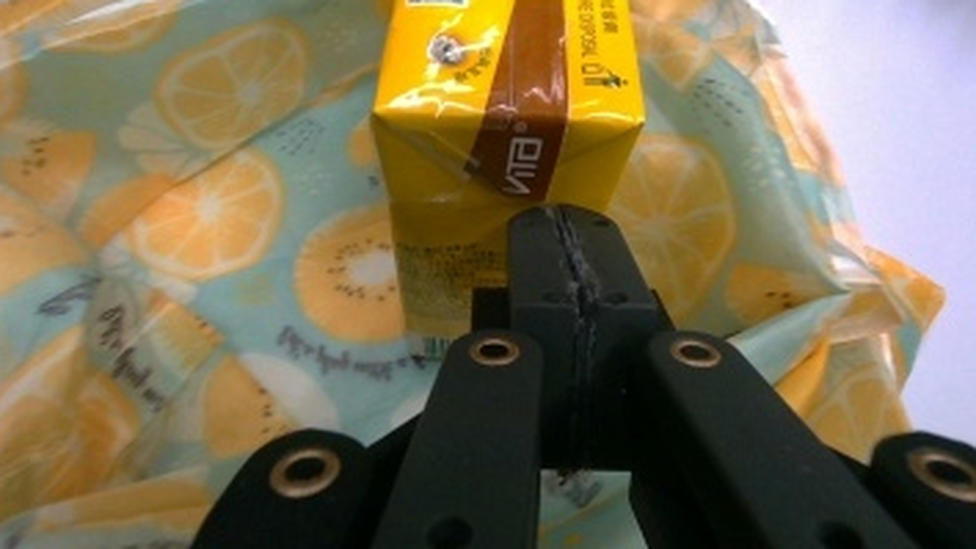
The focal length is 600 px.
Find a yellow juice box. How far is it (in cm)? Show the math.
Position in the image: (505, 122)
Opposite edges: (373, 121), (641, 121)
Span in pixels = 641 - 373 = 268 px
Actual span ≈ 4.3 cm
Distance = focal length * actual span / span in pixels = 600 * 4.3 / 268 = 9.6 cm
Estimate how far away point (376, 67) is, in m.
0.208
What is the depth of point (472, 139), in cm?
10.1
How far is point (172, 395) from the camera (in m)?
0.152
